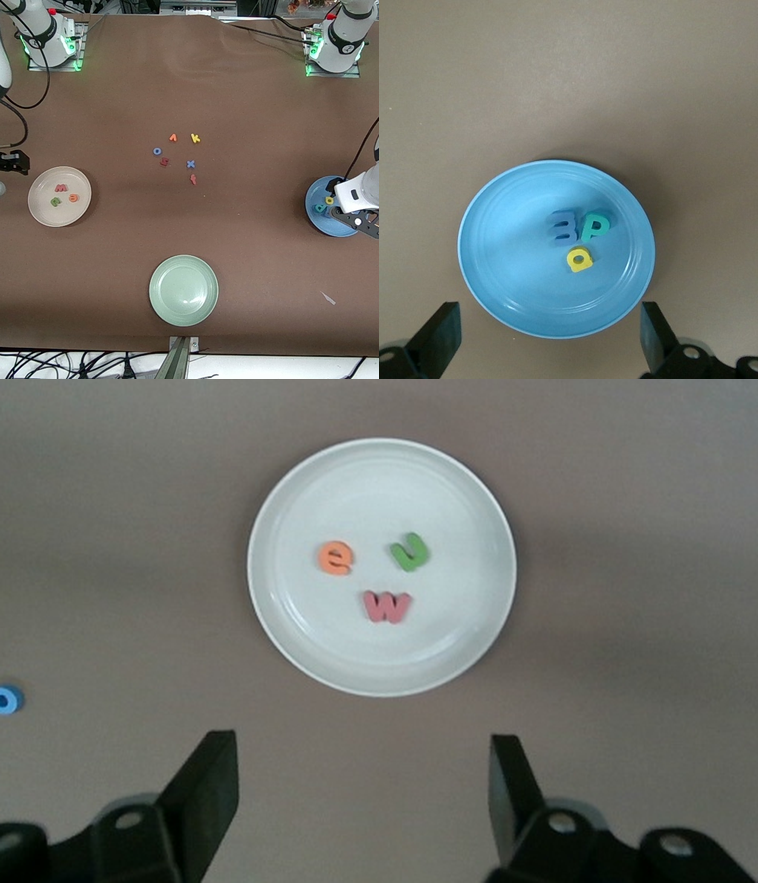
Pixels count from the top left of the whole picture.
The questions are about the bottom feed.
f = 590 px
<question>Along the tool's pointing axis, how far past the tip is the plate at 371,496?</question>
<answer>About 28.9 centimetres.</answer>
